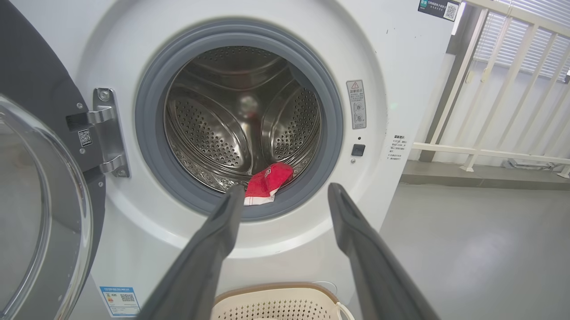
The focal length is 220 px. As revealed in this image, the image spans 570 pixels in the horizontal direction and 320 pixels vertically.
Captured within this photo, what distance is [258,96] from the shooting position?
69.2 centimetres

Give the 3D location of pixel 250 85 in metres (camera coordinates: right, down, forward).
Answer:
(-0.109, -0.218, 0.667)

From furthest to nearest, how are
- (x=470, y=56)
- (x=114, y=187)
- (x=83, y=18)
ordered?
1. (x=470, y=56)
2. (x=114, y=187)
3. (x=83, y=18)

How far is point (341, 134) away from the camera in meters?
0.377

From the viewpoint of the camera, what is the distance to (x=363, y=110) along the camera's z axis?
367mm

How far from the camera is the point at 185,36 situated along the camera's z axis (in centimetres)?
28.3

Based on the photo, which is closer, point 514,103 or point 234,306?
point 234,306

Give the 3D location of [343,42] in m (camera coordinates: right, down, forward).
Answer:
(0.083, -0.166, 0.313)

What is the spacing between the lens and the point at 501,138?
1.477 metres

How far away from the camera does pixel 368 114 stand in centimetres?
37.1

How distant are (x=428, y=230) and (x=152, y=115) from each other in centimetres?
114.1

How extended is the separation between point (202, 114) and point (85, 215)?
53.4 cm

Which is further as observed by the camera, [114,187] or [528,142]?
[528,142]

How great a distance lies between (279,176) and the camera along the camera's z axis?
18.52 inches

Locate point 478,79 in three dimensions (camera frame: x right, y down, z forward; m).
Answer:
(1.239, -0.494, 1.355)

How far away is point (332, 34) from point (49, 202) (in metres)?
0.385

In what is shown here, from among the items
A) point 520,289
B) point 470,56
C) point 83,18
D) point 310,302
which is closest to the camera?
point 83,18

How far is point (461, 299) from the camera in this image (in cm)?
65.5

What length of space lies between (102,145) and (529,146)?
2.391 metres

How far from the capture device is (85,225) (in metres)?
0.195

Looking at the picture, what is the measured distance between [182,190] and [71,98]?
0.205 m

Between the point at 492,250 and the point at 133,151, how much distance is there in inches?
50.98

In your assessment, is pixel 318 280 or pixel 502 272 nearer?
pixel 318 280
